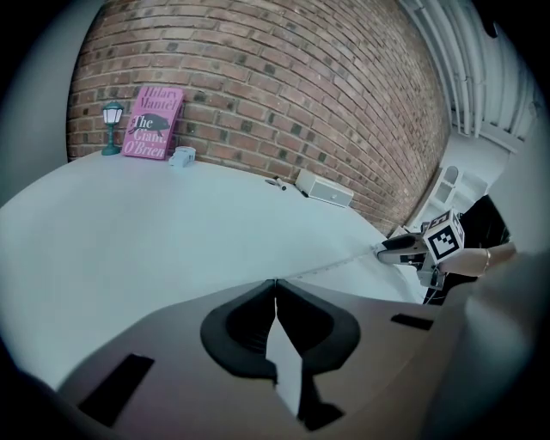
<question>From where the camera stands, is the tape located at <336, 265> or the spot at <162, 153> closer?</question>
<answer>the tape located at <336, 265></answer>
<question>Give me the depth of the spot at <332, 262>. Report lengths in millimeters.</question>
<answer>about 214 millimeters</answer>
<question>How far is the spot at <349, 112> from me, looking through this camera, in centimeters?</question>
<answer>about 46.0 centimeters</answer>
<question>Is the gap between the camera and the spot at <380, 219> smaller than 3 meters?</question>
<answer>yes</answer>
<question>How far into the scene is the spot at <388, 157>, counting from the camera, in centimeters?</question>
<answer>about 68.6 centimeters</answer>
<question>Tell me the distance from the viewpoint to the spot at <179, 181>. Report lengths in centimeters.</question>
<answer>about 25.6 centimeters</answer>
